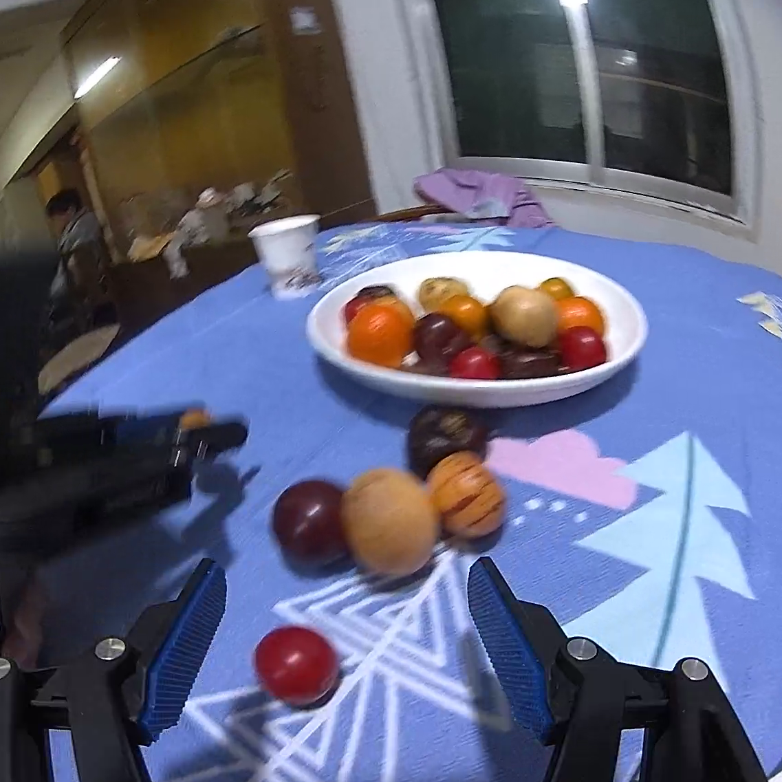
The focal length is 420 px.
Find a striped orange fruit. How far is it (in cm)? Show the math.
Pixel: (470, 500)
Edges: (449, 456), (486, 535)
Size in pixels = sqrt((486 - 449)^2 + (535 - 456)^2) = 87 px
Physical size: about 3.7 cm
Depth = focal length * physical size / size in pixels = 420 * 3.7 / 87 = 17.9 cm
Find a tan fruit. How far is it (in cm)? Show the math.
Pixel: (389, 518)
Edges: (379, 468), (401, 575)
Size in pixels = sqrt((401 - 379)^2 + (575 - 468)^2) = 109 px
Physical size: about 4.3 cm
Depth = focal length * physical size / size in pixels = 420 * 4.3 / 109 = 16.6 cm
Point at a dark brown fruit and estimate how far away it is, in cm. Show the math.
Pixel: (439, 431)
Edges: (407, 448), (481, 423)
Size in pixels = sqrt((481 - 407)^2 + (448 - 423)^2) = 78 px
Physical size: about 4.1 cm
Depth = focal length * physical size / size in pixels = 420 * 4.1 / 78 = 22.1 cm
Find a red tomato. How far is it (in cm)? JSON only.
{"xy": [580, 344], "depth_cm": 21.5}
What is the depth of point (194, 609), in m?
0.09
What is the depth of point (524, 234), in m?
0.51
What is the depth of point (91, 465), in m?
0.12
